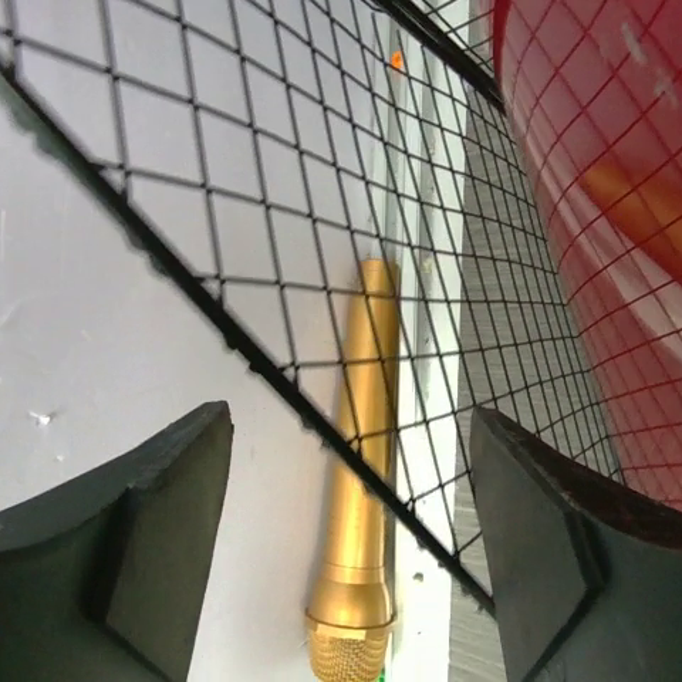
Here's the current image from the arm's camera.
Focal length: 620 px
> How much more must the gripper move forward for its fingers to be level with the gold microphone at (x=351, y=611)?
Approximately 0.016 m
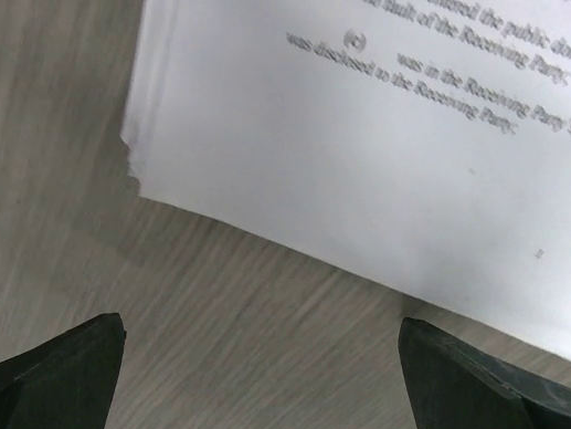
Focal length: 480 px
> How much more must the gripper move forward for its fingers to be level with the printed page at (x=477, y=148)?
Approximately 0.017 m
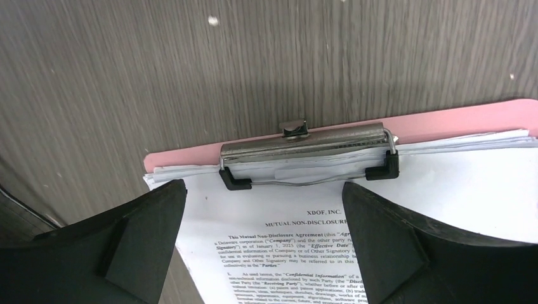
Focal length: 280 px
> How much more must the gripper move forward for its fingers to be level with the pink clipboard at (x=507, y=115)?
Approximately 0.006 m
